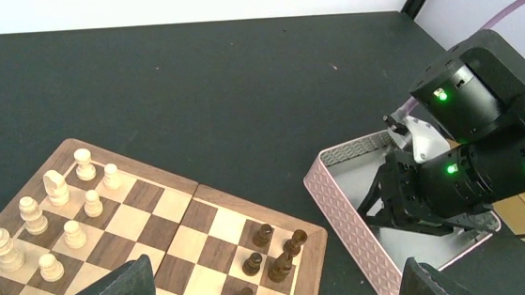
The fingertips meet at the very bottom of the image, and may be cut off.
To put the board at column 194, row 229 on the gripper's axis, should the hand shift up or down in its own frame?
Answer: down
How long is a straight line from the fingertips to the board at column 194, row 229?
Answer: 10.5 inches
